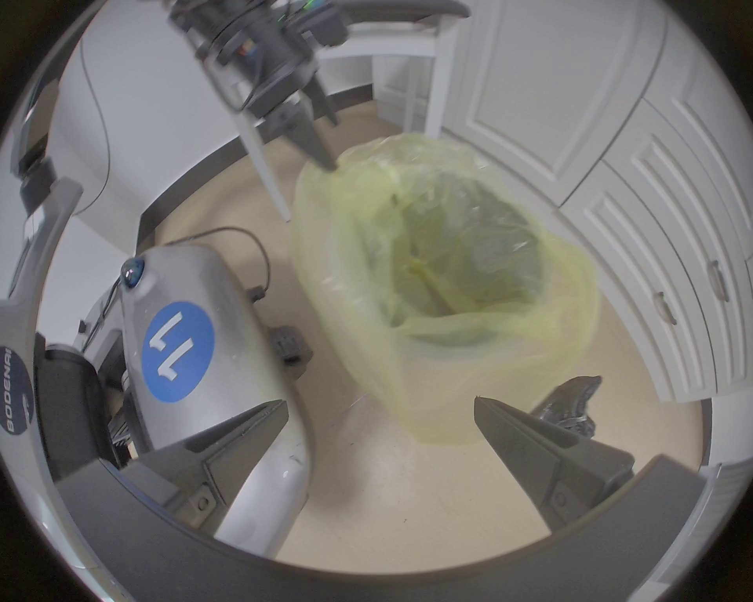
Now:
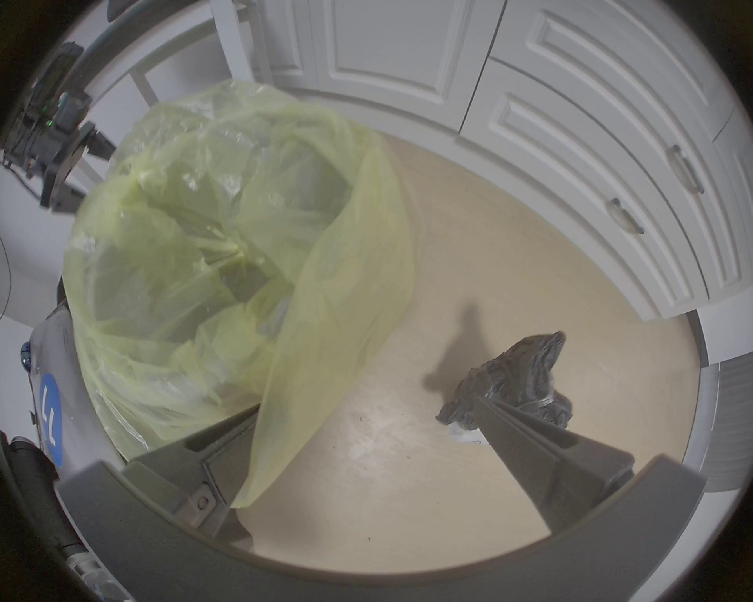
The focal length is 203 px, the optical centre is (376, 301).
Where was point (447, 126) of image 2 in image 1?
[551, 200]
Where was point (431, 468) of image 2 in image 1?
[476, 466]
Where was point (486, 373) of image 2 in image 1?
[546, 396]
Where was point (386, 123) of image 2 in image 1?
[499, 178]
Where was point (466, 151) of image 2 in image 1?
[558, 223]
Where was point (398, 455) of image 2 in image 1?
[458, 448]
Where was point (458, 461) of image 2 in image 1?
[497, 467]
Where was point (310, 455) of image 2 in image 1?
[391, 432]
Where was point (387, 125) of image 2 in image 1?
[499, 181]
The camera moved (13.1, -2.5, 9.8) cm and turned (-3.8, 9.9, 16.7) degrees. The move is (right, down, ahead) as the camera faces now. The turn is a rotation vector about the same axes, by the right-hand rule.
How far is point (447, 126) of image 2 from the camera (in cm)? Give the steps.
Match in image 1: (551, 200)
Lens distortion: too large to triangulate
Depth ≈ 34.4 cm
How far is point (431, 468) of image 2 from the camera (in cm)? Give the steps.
Match in image 1: (476, 466)
Lens distortion: too large to triangulate
Depth ≈ 25.4 cm
